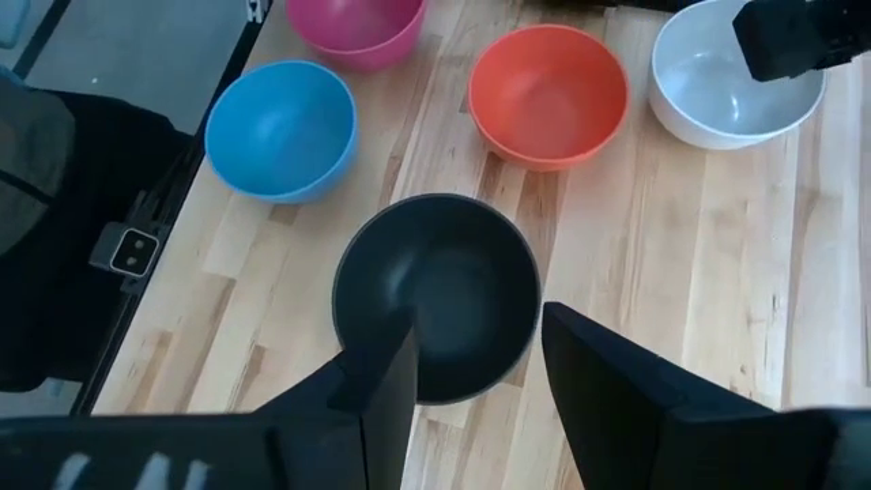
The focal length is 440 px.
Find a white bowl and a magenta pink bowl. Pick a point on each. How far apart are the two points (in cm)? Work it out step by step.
White bowl: pixel (724, 110), depth ≈ 47.2 cm
Magenta pink bowl: pixel (361, 33), depth ≈ 51.8 cm
Gap in the image plane ≈ 41.3 cm
Depth gap = 51.8 − 47.2 = 4.6 cm
Total distance = √(gap in the image plane² + depth gap²) = √(41.3² + 4.6²) = 41.6 cm
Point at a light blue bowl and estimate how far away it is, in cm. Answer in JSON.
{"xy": [282, 117], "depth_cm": 48.6}
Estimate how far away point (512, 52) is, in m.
0.450
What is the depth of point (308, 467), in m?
0.042
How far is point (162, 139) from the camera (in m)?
0.812
